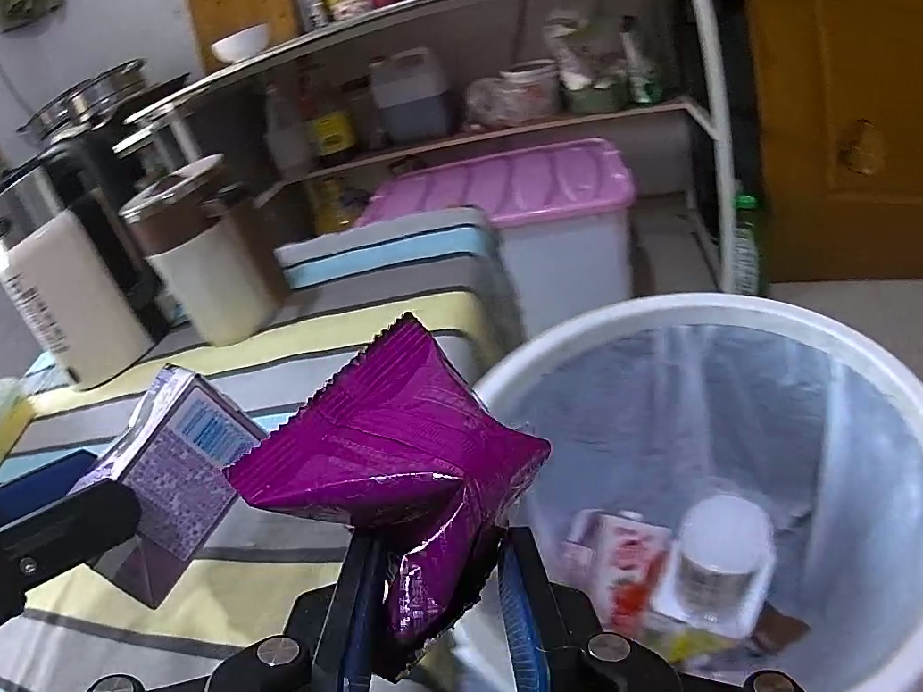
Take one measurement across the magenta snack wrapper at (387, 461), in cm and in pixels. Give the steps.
True size ≈ 4.6 cm
Endpoints: (316, 394), (477, 548)
Apparent size = sqrt((477 - 316)^2 + (548 - 394)^2) = 223 px
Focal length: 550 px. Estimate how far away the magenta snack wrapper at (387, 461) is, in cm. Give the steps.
Distance from the camera = focal length * true size / apparent size = 550 * 4.6 / 223 = 11.3 cm
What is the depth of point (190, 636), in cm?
22.0
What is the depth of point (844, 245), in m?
0.92
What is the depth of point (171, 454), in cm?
15.1
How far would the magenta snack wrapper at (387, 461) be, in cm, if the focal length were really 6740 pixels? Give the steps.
Distance from the camera = focal length * true size / apparent size = 6740 * 4.6 / 223 = 139.0 cm
